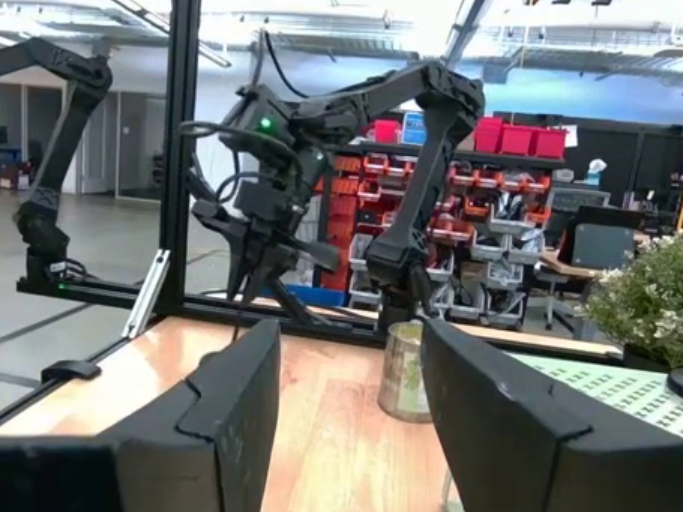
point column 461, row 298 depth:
250.5 cm
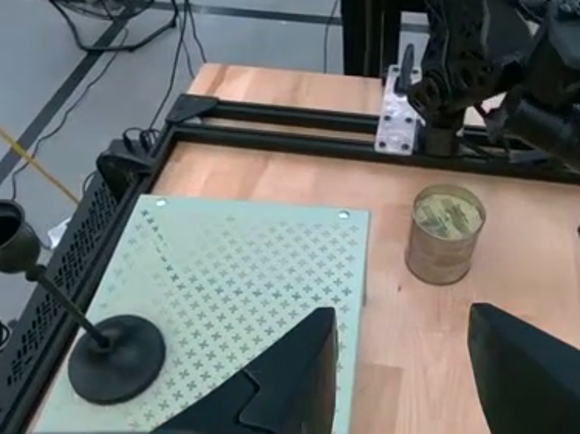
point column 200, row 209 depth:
47.8 cm
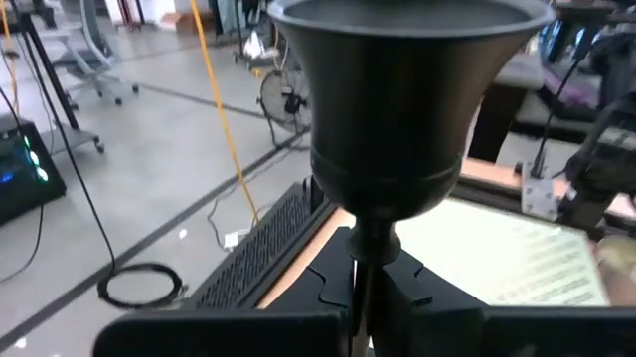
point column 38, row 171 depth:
181.2 cm
